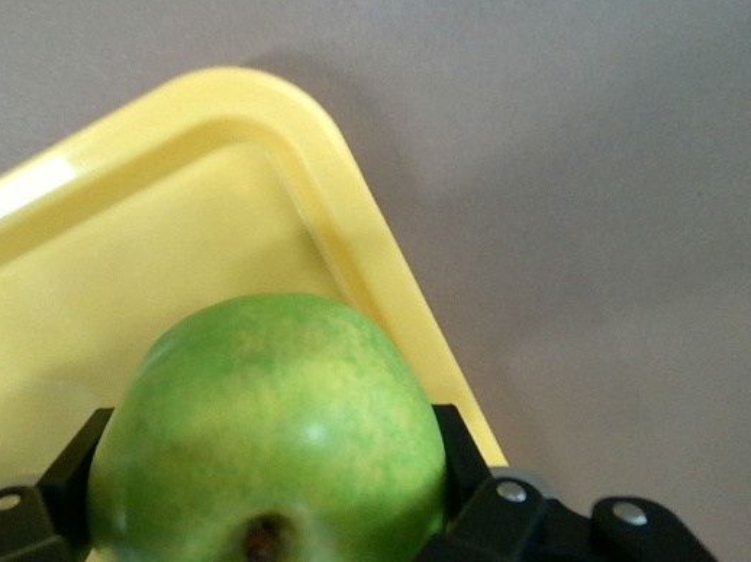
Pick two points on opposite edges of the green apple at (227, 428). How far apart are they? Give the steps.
Actual span ~ 7.2 cm
Endpoints: (106, 428), (438, 428)
Span in the image = 438 - 106 = 332 px
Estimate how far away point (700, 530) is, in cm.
23.2
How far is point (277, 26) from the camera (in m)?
0.184
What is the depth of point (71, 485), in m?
0.117
